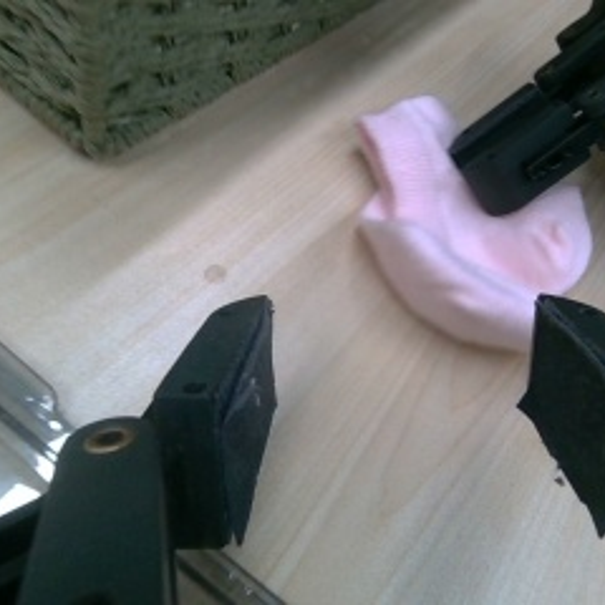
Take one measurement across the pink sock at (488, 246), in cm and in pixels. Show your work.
Real size ≈ 7.8 cm
Opposite edges: (373, 173), (561, 292)
Size in the image = √((561 - 373)² + (292 - 173)²) = 222 px
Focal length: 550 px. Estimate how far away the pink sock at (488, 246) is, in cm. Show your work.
Distance from the camera = focal length × real size / size in the image = 550 × 7.8 / 222 = 19.3 cm
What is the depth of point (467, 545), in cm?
14.9
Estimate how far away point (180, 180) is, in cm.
17.2
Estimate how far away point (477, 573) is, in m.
0.146
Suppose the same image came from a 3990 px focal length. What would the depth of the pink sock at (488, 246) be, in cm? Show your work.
Distance from the camera = focal length × real size / size in the image = 3990 × 7.8 / 222 = 140.2 cm
